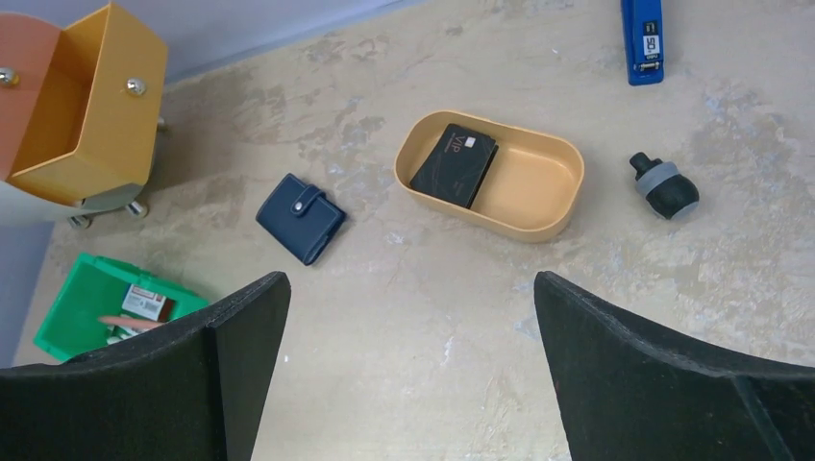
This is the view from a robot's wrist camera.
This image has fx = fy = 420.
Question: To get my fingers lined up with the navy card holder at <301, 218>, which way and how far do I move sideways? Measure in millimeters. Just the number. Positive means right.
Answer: -134

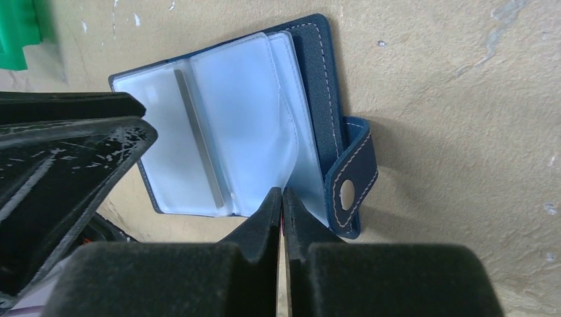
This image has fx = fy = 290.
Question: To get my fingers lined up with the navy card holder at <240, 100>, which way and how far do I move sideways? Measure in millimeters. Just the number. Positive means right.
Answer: -21

